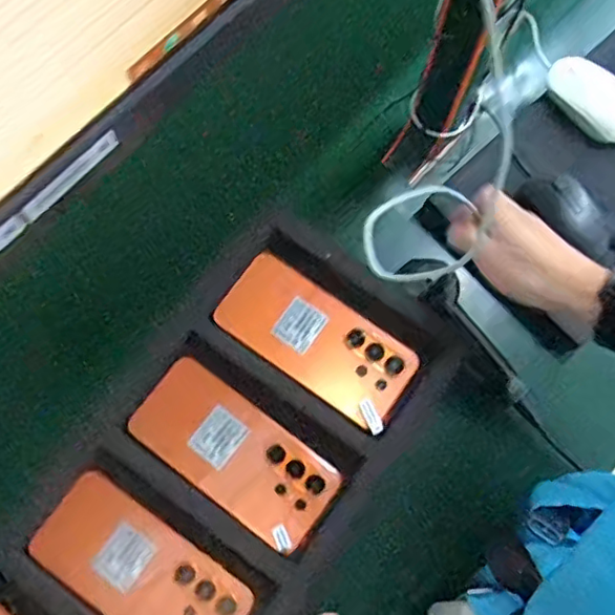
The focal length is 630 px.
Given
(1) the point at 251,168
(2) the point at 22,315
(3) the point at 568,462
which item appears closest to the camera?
(2) the point at 22,315

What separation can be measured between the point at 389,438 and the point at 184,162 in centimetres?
33.0

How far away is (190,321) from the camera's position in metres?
0.530

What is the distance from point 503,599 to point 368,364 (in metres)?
0.202

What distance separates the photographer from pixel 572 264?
1.566 feet

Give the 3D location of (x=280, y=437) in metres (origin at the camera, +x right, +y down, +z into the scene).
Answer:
(-0.022, 0.106, 0.520)

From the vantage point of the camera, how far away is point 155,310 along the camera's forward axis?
1.724 feet

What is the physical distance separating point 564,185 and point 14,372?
1.769ft

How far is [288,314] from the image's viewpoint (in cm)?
55.0

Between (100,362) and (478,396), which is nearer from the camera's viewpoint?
(100,362)

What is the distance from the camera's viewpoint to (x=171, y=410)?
519mm

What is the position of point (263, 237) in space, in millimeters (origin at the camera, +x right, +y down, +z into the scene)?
(-38, -61, 554)

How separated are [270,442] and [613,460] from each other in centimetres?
38.3

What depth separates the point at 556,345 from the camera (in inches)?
25.85

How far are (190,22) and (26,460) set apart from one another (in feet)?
1.296

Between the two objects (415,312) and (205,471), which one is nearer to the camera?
(205,471)

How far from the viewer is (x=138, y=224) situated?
0.517 m

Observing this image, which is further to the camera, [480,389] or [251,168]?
[480,389]

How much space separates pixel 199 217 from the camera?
534mm

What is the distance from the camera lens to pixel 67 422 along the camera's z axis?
50.3 cm

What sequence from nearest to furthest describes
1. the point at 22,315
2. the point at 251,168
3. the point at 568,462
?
the point at 22,315 < the point at 251,168 < the point at 568,462

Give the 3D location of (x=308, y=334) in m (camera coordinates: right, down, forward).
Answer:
(0.000, 0.023, 0.543)

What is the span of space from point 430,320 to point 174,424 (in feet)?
0.866
